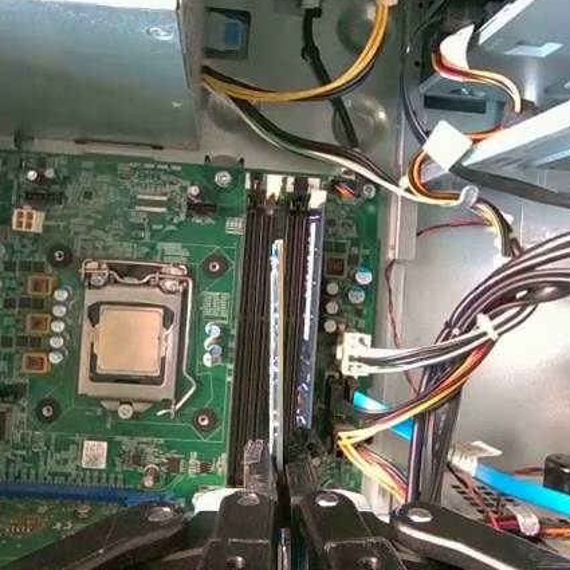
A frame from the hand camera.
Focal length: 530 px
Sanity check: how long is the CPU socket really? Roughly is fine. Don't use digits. seven centimetres
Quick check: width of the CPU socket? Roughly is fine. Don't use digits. five centimetres
